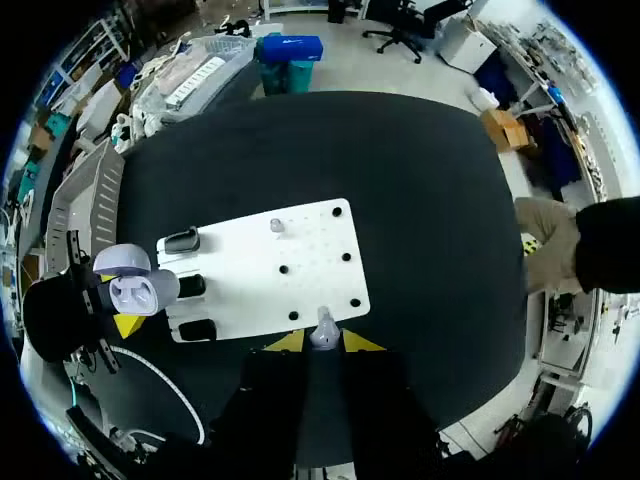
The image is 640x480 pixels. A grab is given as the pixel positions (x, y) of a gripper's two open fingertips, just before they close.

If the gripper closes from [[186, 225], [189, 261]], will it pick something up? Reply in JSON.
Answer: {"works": true}

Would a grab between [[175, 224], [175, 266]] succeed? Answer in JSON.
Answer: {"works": true}

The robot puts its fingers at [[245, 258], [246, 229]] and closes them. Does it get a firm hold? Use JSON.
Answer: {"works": false, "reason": "misses"}

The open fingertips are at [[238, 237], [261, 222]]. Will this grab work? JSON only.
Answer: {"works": false, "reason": "misses"}

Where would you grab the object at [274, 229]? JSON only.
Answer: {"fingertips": [[267, 238], [290, 221]]}

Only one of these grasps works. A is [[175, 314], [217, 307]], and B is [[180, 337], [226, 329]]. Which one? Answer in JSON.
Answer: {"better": "B", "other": "slips"}

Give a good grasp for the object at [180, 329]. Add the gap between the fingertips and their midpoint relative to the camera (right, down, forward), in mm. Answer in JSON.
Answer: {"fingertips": [[196, 311], [204, 345]], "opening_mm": 49, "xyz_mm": [-171, 107, 241]}

